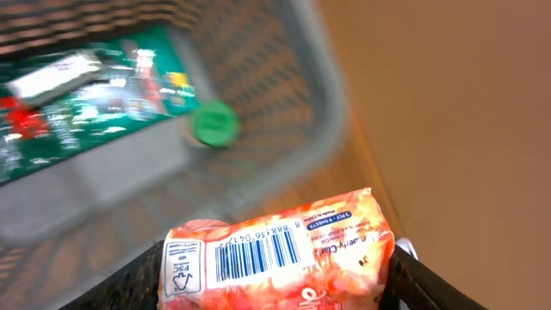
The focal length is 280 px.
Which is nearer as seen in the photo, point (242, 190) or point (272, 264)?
point (272, 264)

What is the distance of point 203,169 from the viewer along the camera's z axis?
0.428m

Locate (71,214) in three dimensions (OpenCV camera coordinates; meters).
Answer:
(-0.283, 0.081, 0.382)

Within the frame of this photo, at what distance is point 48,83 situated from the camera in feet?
1.143

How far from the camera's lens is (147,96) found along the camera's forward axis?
41.8 centimetres

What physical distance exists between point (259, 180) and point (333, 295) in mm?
186

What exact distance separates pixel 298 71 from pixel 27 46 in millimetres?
328

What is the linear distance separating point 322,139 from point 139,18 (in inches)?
12.41

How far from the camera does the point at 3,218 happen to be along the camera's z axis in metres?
0.348

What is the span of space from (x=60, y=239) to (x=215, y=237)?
392 millimetres

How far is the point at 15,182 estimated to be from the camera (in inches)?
13.93

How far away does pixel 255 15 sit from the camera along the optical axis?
325 millimetres

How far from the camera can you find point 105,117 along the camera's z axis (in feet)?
1.292

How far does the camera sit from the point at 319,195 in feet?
1.896

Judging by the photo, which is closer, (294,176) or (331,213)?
(331,213)

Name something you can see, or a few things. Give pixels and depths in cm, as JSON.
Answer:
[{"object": "black barcode", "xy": [256, 255], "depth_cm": 8.3}, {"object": "green packs", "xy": [87, 96], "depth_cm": 38.3}, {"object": "small boxed litter-bin pictogram", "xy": [182, 273], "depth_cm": 8.0}, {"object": "orange-pink packet", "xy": [280, 259], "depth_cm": 8.1}]

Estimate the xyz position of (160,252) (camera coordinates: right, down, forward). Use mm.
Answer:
(-34, 28, 82)

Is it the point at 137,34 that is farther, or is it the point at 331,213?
the point at 137,34
